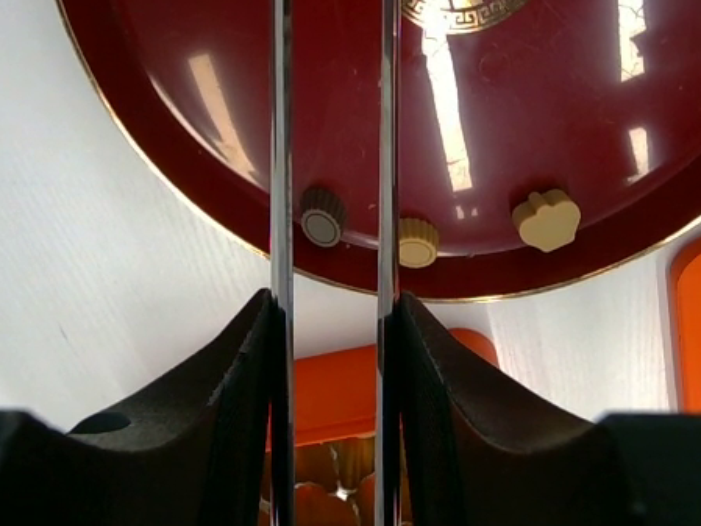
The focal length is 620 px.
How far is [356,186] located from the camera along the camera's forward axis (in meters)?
0.278

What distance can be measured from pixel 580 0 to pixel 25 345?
12.90 inches

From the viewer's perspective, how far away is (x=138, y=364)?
346 millimetres

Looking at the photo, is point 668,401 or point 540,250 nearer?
point 540,250

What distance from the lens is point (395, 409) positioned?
129 millimetres

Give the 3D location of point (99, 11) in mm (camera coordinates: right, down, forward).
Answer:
(-99, -98, 233)

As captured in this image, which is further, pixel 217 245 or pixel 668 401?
pixel 668 401

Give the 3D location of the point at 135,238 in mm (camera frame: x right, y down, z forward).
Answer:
(-107, -12, 302)

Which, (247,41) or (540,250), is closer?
(247,41)

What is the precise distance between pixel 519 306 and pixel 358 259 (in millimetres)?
90

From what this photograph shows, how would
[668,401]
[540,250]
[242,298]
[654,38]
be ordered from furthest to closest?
[668,401] → [242,298] → [540,250] → [654,38]

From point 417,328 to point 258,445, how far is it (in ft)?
0.117

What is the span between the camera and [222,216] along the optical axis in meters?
0.265

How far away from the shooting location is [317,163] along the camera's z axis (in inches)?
10.74

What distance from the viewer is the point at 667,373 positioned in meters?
0.334

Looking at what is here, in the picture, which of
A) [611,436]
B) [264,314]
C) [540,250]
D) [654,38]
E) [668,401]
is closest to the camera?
[611,436]

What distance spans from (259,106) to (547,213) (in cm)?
13.1

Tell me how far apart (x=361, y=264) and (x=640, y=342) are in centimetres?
15.7

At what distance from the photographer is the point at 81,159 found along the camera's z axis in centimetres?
28.1

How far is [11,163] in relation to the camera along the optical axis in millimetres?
283

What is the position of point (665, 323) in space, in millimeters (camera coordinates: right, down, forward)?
(162, 31, 317)

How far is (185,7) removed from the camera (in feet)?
0.786

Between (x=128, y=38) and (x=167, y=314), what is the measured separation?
0.144 meters
